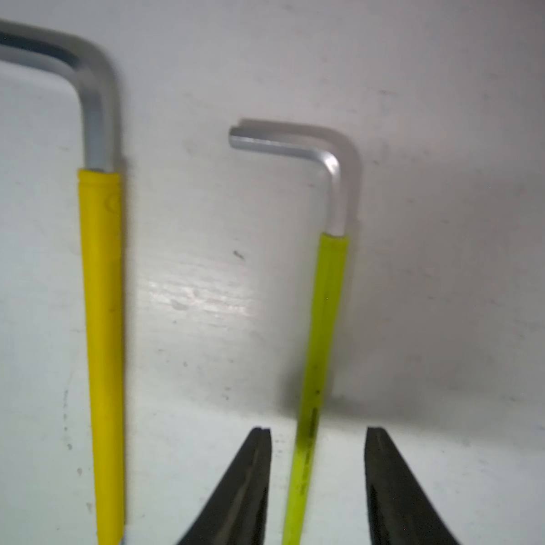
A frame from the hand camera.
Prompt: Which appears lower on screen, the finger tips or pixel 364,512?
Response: pixel 364,512

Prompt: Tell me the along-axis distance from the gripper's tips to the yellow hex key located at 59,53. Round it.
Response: ~1 in

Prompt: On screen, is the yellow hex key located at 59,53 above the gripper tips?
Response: yes

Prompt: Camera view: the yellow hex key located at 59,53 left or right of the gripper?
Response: left

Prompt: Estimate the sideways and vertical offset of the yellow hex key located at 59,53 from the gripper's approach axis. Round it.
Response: 2 in left, 4 in up

